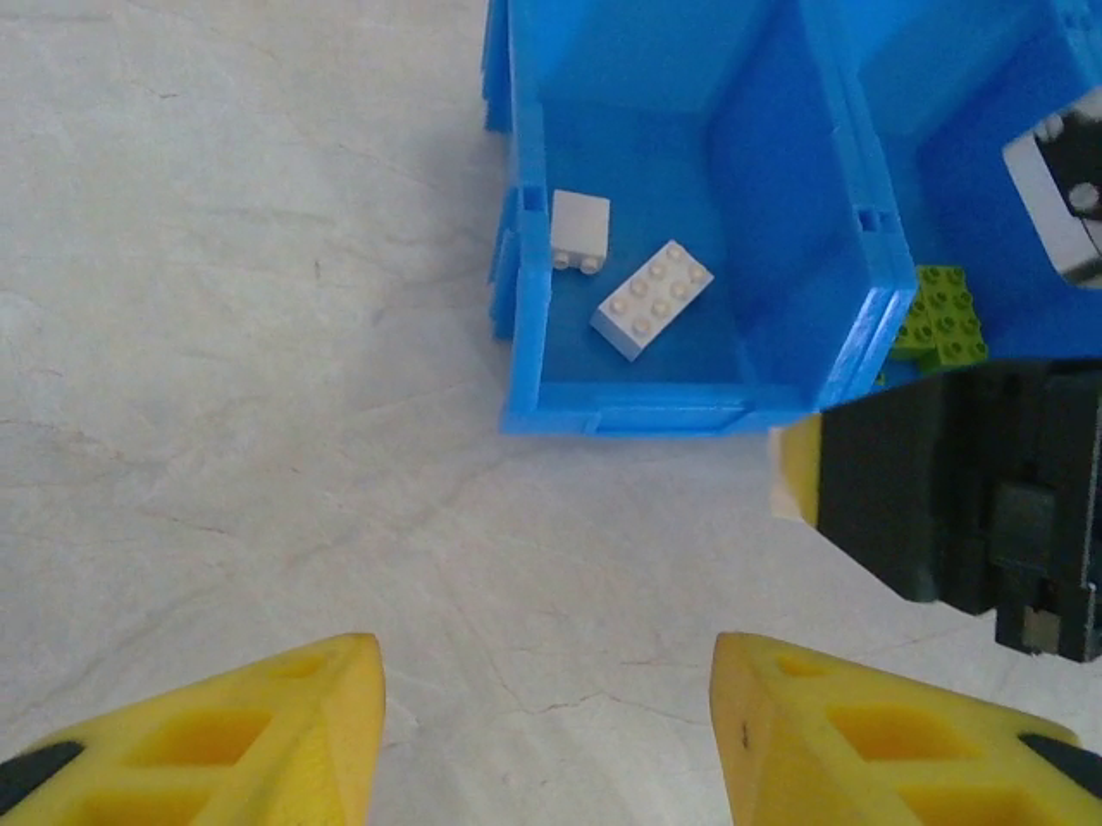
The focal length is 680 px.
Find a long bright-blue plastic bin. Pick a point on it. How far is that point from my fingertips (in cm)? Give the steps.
Where the fingertips would meet: at (546, 670), depth ≈ 9.3 cm
Long bright-blue plastic bin: at (713, 116), depth ≈ 41.6 cm
Ahead = object depth − fingertip depth = 41.6 − 9.3 = 32.3 cm
Right of the fingertips ≈ 10.6 cm
Down from the fingertips ≈ -22.0 cm
Total distance = √(ahead² + right² + down²) = √(32.3² + 10.6² + (-22.0)²) = 40.5 cm
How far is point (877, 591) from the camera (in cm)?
34.7
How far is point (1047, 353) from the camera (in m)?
0.354
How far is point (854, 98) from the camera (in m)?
0.306
